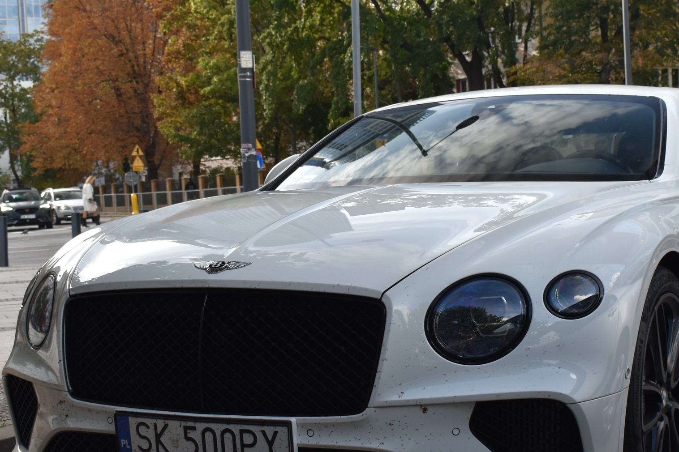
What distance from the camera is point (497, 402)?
2815mm

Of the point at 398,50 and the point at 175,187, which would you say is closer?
the point at 398,50

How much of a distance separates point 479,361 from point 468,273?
9.4 inches

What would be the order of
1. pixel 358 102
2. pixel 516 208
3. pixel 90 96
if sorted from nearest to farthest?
pixel 516 208 → pixel 358 102 → pixel 90 96

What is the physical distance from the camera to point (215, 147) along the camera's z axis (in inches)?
1938

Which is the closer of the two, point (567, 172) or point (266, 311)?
point (266, 311)

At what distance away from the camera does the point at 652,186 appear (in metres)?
3.86

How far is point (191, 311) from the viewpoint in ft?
10.2

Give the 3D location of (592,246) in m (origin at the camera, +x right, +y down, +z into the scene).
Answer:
(0.70, 0.06, 3.07)

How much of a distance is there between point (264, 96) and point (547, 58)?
32.0 feet

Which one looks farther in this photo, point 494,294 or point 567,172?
point 567,172

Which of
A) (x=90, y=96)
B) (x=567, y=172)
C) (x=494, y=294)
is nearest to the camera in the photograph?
(x=494, y=294)

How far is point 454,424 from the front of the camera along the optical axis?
2.82 metres

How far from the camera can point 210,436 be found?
3.01 m

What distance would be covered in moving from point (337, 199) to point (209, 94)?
43.2m

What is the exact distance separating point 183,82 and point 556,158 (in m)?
44.2

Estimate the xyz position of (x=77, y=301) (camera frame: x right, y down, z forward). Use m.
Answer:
(-0.77, 0.23, 3.39)

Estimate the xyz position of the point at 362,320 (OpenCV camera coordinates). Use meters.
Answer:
(0.06, 0.25, 2.93)

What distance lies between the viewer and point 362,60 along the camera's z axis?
46149 mm

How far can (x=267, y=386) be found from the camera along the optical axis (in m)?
2.98

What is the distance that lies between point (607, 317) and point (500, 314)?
0.30m

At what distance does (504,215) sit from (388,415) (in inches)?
31.1

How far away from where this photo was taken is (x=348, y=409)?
290 centimetres
